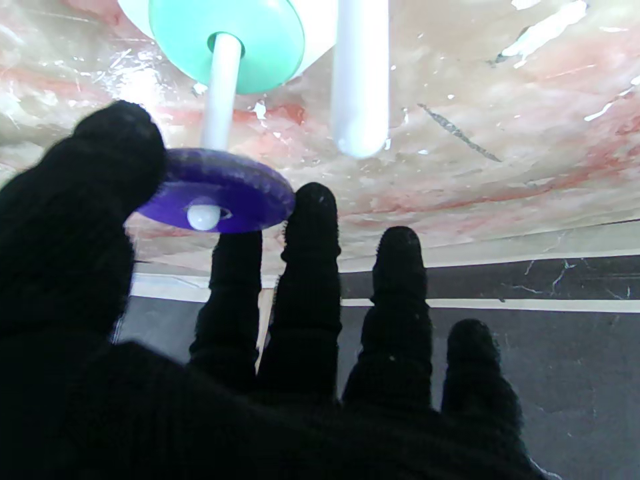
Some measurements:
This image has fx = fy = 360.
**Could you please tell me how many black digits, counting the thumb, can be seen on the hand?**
There are five black digits visible, including the thumb.

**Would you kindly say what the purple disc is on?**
On a white rod

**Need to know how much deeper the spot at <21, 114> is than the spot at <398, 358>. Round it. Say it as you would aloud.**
ten centimetres

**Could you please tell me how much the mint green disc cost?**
Sorry, the photo can't tell

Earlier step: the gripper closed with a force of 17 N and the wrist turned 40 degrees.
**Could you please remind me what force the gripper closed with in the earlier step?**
The gripper closed with a force of 17 N.

